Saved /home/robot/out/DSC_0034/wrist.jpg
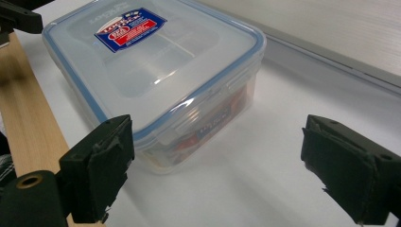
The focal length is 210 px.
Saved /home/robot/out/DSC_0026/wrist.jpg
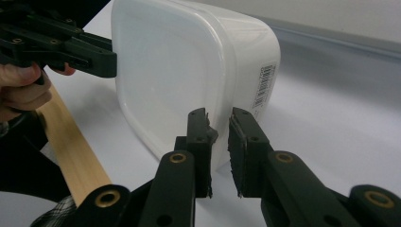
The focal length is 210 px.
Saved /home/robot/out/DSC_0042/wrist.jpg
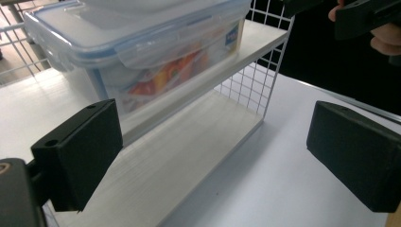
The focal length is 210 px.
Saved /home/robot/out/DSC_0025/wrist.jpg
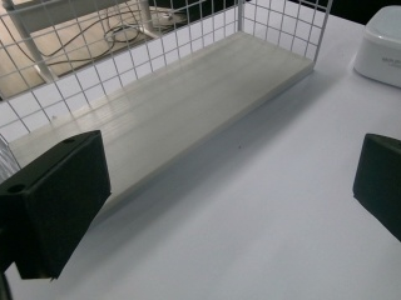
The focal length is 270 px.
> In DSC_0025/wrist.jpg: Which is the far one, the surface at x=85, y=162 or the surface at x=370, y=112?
surface at x=370, y=112
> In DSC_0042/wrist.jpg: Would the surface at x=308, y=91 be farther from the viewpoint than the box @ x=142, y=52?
Yes.
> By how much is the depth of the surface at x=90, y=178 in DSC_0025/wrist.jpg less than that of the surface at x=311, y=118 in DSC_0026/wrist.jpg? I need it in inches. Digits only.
3.1
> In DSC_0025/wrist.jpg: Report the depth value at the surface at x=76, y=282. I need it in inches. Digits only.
8.7
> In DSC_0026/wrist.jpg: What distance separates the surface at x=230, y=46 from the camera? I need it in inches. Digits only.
3.6
